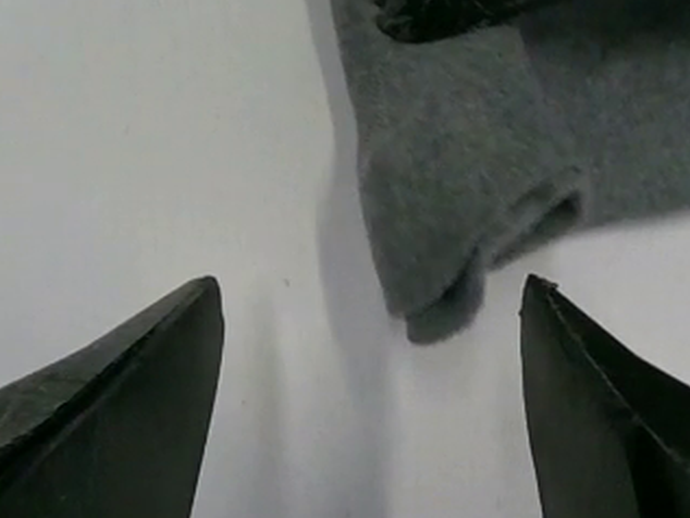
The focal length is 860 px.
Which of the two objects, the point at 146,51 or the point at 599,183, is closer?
the point at 146,51

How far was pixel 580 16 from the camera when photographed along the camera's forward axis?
20.5cm

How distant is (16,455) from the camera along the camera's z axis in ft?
0.26

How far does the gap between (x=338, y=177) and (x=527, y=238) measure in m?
0.05

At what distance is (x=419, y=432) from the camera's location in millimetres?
224

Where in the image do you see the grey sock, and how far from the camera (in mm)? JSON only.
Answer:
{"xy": [621, 125], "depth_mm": 213}

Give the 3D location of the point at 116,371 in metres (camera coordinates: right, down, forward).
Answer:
(-0.027, 0.013, 0.104)

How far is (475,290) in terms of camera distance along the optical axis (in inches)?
6.96

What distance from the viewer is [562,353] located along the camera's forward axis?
110 millimetres

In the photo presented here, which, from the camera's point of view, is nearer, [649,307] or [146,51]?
[146,51]

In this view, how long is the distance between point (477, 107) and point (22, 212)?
0.10 meters

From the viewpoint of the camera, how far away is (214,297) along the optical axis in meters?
0.15

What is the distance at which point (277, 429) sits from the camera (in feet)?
0.71

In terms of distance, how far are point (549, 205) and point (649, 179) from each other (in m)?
0.06

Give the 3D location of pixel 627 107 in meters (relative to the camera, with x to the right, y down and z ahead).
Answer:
(0.072, -0.039, 0.212)

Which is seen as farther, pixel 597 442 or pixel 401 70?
pixel 401 70

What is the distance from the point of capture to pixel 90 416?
9.2 centimetres

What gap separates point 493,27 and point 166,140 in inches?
3.08
